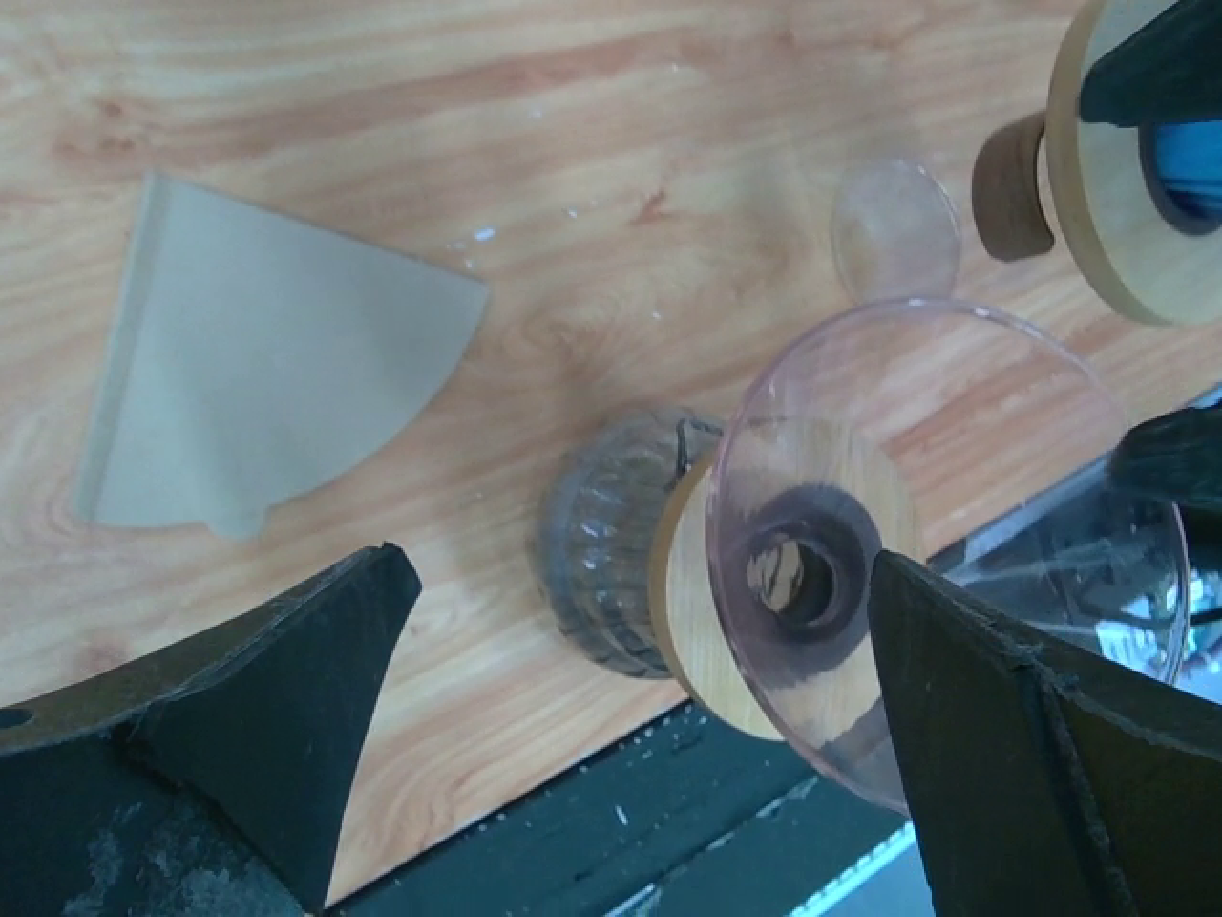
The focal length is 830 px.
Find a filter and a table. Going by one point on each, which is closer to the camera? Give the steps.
Filter: at (264, 363), depth ≈ 28.3 cm
Table: at (615, 115), depth ≈ 34.0 cm
Compare the depths: 28.3 < 34.0
Answer: filter
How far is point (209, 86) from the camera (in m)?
0.273
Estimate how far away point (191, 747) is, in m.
0.079
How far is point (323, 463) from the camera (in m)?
0.292
